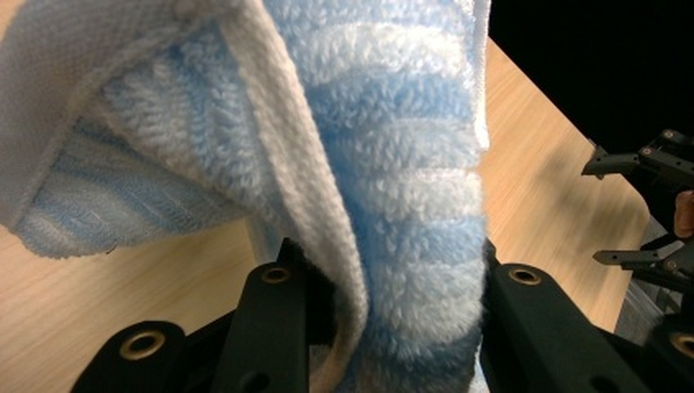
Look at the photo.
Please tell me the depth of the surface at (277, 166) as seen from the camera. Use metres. 0.07 metres.
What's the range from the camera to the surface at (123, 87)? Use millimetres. 68 millimetres.
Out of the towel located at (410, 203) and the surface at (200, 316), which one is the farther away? The surface at (200, 316).
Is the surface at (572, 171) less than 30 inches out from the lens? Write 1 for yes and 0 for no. 1
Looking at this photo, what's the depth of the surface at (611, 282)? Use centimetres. 33 centimetres.
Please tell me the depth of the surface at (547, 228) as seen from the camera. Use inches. 13 inches.
